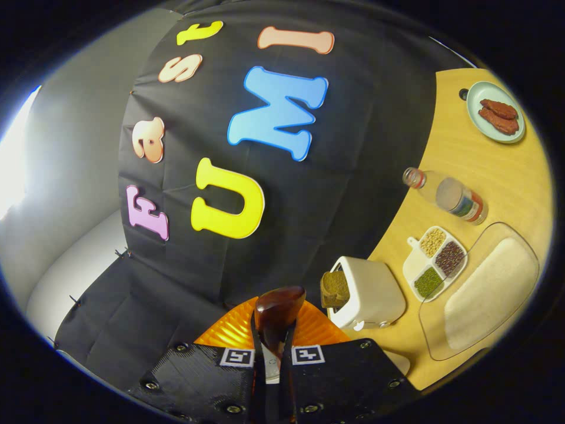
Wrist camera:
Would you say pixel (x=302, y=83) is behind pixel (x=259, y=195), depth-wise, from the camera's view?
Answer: No
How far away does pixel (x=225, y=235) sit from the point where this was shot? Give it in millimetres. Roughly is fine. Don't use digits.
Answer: Seven hundred sixty millimetres
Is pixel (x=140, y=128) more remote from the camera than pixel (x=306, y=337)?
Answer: Yes
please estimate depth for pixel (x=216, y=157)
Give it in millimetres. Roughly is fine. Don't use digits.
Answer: Six hundred forty-three millimetres
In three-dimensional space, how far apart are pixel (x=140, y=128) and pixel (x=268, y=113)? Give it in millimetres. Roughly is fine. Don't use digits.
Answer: Six hundred twenty-four millimetres
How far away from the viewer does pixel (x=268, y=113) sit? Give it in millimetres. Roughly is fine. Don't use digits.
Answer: Five hundred fifty-two millimetres
